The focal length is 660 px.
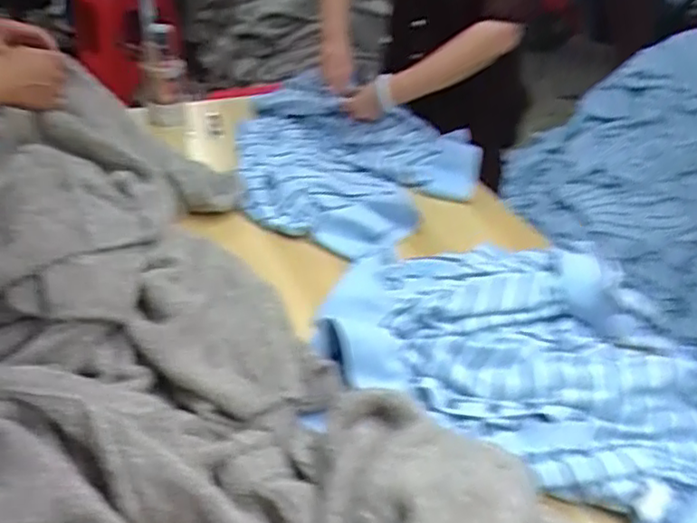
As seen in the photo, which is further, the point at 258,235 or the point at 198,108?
the point at 198,108

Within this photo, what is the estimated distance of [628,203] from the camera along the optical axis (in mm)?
1871

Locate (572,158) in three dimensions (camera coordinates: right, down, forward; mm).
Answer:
(703, -322, 2056)

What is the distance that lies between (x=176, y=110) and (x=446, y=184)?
0.567m

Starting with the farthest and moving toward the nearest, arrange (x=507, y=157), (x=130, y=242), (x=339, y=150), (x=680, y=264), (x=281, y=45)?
1. (x=281, y=45)
2. (x=507, y=157)
3. (x=680, y=264)
4. (x=339, y=150)
5. (x=130, y=242)

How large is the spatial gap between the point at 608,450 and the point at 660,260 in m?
1.286

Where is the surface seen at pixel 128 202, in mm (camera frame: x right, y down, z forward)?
(-276, -74, 819)

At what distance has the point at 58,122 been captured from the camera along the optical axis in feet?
2.936

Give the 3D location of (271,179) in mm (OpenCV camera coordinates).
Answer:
(-134, -142, 1135)

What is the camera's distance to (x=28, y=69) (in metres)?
0.859

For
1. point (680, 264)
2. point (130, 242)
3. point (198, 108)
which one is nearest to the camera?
point (130, 242)

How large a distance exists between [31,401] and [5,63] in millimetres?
464

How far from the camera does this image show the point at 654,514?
26.18 inches

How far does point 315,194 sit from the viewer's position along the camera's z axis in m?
1.126

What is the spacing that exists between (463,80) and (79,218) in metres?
0.687

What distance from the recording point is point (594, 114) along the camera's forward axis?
2.021 metres

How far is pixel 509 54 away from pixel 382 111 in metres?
0.244

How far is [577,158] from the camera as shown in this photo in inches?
79.61

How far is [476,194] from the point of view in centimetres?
119.2

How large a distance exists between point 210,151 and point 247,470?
75.1 cm

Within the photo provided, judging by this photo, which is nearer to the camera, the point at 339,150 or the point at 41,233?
the point at 41,233

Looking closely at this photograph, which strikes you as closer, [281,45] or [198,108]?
[198,108]

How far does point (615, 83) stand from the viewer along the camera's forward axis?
1.983m
